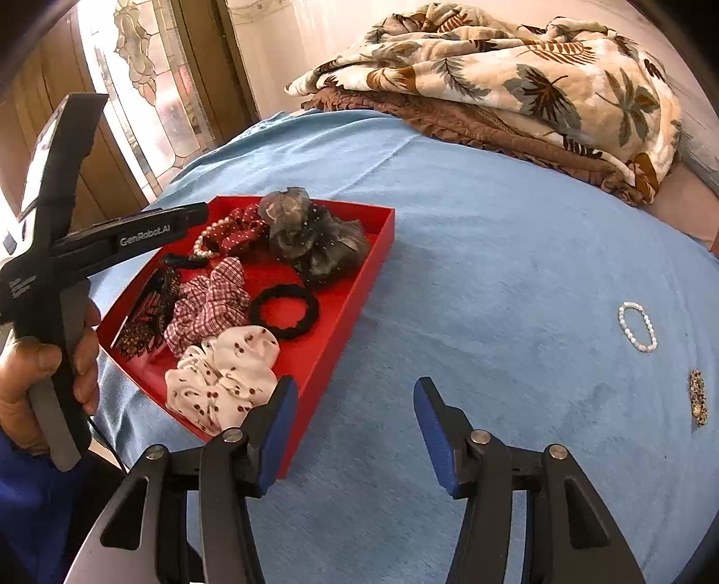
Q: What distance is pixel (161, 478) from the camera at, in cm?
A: 5 cm
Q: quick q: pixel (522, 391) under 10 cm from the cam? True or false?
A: false
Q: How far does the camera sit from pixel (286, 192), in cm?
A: 21 cm
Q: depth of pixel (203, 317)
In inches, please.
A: 7 in
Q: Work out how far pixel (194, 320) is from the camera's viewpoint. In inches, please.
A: 7 in
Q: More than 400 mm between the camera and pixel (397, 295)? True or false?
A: false
